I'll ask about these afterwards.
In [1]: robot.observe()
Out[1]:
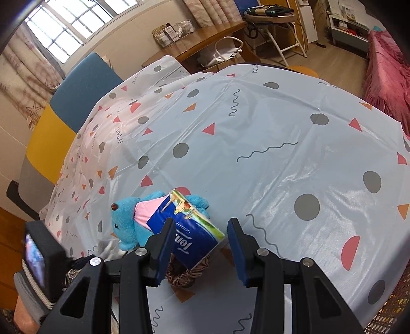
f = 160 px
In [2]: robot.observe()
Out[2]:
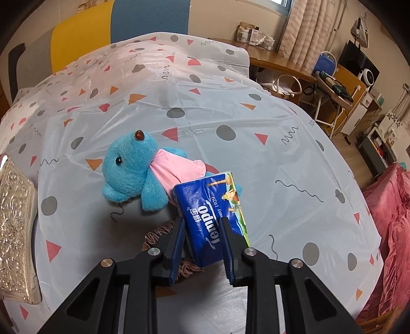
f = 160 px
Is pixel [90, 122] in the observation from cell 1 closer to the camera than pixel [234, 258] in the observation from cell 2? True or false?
False
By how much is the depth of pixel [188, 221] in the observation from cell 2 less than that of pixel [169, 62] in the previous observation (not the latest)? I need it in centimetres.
35.7 cm
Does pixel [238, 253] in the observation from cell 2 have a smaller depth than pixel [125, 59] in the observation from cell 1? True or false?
True
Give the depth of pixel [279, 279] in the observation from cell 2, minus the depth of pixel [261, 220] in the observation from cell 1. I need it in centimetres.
-10.3 cm
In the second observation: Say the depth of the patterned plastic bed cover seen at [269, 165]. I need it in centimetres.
Roughly 21.4 cm
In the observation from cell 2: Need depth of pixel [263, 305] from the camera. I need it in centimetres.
Roughly 4.2 cm
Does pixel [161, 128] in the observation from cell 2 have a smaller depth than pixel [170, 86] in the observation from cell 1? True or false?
True
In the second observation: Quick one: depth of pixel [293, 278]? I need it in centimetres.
Roughly 5.5 cm
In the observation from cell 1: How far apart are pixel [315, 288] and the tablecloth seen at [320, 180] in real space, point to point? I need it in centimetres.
Roughly 14.3 cm
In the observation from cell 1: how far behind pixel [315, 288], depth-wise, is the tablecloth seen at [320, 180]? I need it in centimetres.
Roughly 10.2 cm
